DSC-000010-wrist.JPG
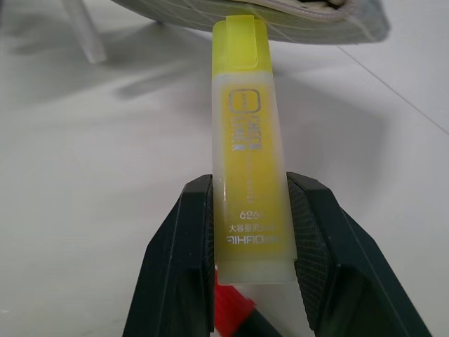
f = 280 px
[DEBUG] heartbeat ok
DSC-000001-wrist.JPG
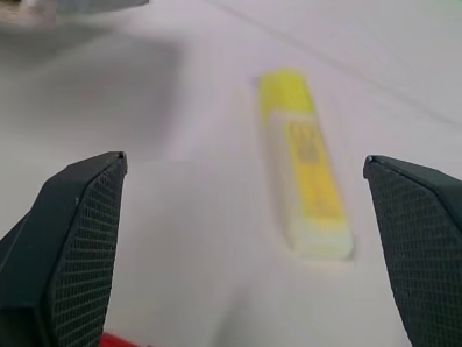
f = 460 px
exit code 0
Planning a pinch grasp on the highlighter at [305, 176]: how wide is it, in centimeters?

2.8 centimeters

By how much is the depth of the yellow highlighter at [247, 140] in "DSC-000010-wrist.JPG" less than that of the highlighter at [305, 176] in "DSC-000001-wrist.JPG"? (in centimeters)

10.2 centimeters

